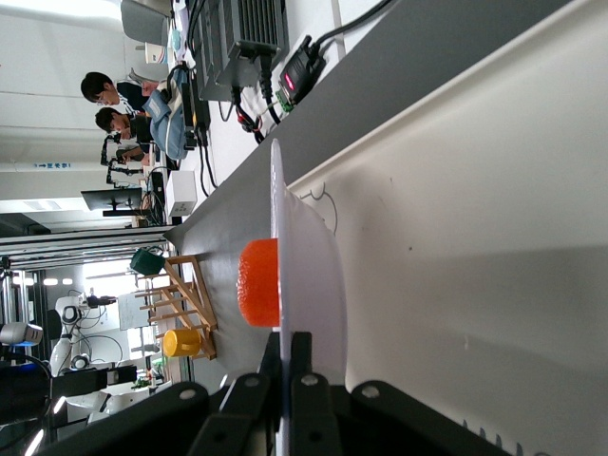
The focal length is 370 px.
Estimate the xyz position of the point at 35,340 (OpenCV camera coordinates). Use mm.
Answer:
(-411, 168, 551)

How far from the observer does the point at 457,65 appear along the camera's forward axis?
199 millimetres

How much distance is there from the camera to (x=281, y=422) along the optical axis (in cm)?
13.1

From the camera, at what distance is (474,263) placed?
7.69 inches

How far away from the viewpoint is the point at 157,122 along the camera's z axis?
1060 millimetres

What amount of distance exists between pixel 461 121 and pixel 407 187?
0.06 meters

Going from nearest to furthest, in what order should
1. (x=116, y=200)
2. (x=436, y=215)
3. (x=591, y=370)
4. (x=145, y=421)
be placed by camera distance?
(x=145, y=421) → (x=591, y=370) → (x=436, y=215) → (x=116, y=200)

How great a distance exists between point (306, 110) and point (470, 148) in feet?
0.68

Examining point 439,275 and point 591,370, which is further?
point 439,275

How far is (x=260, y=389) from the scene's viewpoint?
0.11m

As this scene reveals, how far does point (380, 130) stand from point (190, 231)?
3.169 feet

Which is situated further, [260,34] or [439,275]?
[260,34]

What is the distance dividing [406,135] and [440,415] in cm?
17.8

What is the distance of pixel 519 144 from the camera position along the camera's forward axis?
0.555 ft

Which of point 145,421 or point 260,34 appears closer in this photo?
point 145,421

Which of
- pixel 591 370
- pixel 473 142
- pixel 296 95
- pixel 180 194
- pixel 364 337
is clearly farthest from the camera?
pixel 180 194

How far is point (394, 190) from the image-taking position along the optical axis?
249 millimetres

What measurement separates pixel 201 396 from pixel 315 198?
0.26 meters

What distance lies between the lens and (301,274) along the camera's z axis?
0.17 m

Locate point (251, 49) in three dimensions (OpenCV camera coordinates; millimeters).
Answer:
(-61, -197, 401)

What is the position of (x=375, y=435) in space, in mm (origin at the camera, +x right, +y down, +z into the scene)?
(20, 60, 106)

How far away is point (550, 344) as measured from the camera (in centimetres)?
16.2

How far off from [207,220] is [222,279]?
0.17 metres
